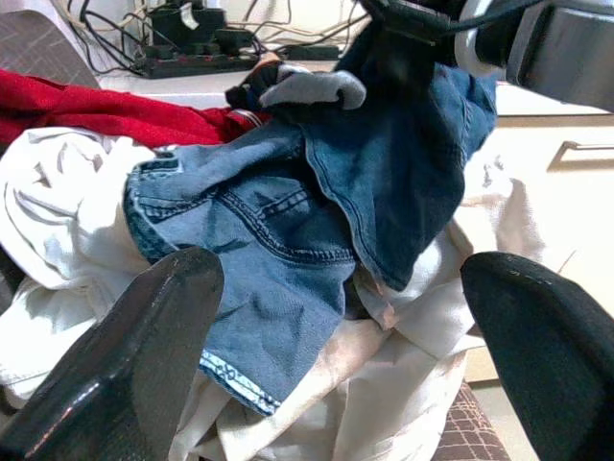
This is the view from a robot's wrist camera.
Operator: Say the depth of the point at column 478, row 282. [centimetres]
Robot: 9.5 cm
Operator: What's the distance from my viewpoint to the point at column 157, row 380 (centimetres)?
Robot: 6.7 cm
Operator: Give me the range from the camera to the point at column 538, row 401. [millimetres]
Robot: 72 mm
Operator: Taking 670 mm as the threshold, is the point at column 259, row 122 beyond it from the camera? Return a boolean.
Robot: False
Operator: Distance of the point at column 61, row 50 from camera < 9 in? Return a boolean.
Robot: False
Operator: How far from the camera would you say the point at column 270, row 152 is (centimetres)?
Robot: 27.2 cm
